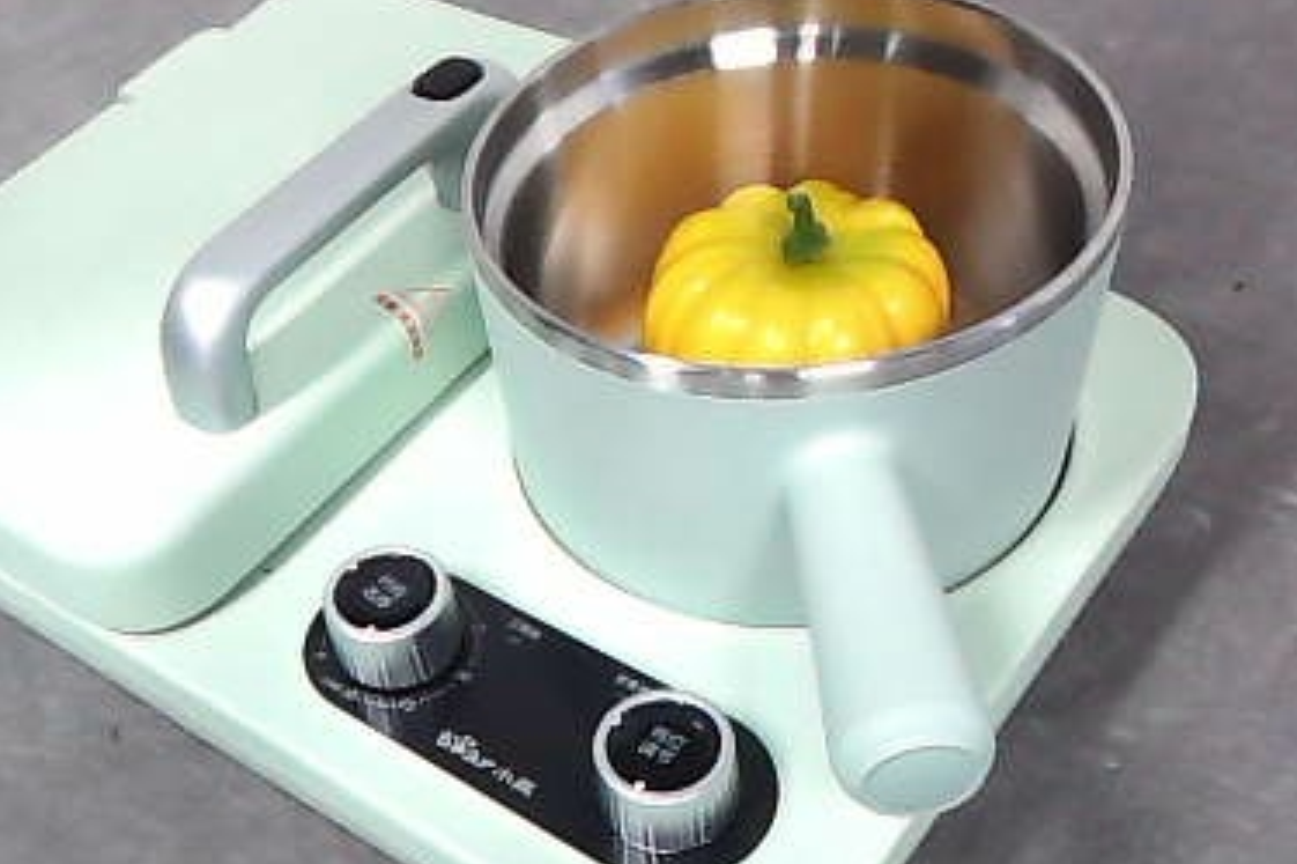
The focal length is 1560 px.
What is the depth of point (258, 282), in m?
0.40
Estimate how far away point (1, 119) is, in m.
0.70
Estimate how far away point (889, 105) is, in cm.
41.0
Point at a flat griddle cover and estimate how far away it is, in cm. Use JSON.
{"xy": [109, 338], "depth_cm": 44.6}
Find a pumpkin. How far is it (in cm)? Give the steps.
Position in the image: (799, 275)
Opposite edges: (653, 274), (948, 274)
Size in the image = 948 - 653 = 295 px
Actual size ≈ 7.6 cm
Depth = focal length · actual size / size in the image = 1560 · 7.6 / 295 = 40.2 cm
